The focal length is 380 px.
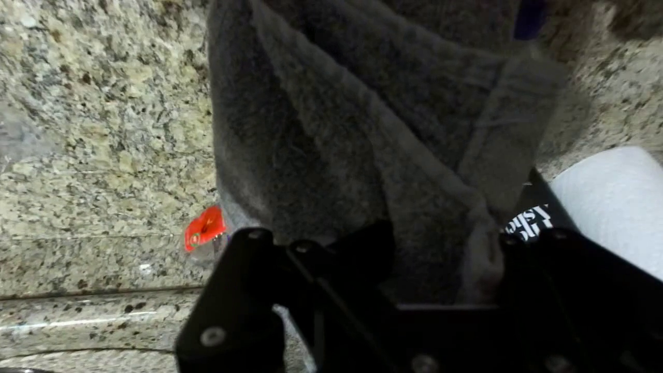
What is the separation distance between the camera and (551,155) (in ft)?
1.738

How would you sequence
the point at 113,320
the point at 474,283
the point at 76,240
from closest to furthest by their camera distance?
the point at 474,283, the point at 113,320, the point at 76,240

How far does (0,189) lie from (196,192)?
19.1 centimetres

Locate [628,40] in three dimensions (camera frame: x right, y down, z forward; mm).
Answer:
(309, -154, 399)

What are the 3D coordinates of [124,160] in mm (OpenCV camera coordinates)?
(-219, -28, 398)

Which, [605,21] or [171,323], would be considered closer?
[605,21]

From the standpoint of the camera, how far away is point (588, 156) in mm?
545

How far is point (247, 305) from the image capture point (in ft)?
0.307

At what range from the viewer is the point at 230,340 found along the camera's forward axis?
8.3 cm

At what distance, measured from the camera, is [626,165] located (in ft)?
1.735

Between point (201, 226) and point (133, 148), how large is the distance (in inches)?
4.45

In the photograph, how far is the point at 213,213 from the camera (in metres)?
0.447

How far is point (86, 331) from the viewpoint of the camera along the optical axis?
42.5cm

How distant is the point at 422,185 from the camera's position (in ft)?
0.451

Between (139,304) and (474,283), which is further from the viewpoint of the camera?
(139,304)

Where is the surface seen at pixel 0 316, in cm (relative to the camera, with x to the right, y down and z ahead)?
(-35.0, 13.6, 40.0)

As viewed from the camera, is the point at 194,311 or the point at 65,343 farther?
the point at 65,343

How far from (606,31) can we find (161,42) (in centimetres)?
42.6

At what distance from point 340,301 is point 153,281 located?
1.452 ft

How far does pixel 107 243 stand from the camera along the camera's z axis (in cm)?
48.6

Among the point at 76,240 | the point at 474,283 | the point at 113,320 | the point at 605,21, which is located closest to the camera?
the point at 474,283

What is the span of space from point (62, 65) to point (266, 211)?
25.8 centimetres

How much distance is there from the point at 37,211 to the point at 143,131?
0.178m
